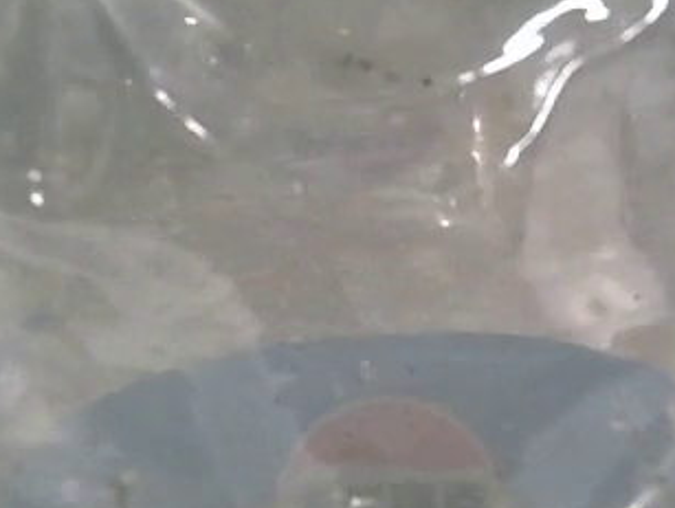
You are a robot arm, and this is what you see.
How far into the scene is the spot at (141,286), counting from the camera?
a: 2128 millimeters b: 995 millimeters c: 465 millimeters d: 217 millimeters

d

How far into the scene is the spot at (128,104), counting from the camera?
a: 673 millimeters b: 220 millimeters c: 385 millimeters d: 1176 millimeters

b

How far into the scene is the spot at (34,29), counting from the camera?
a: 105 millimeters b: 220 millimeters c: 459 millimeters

b

